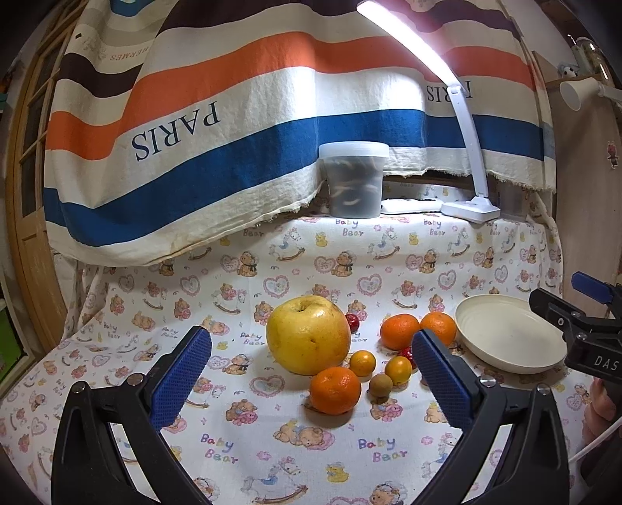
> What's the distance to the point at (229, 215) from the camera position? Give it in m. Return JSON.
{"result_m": 0.269}
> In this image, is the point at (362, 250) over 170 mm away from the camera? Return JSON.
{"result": true}
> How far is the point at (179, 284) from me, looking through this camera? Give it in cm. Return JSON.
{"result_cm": 32.4}
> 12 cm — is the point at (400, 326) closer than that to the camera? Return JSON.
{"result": false}
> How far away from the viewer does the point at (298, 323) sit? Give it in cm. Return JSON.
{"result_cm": 21.7}
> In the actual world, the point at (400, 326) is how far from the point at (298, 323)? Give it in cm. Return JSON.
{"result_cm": 12.4}
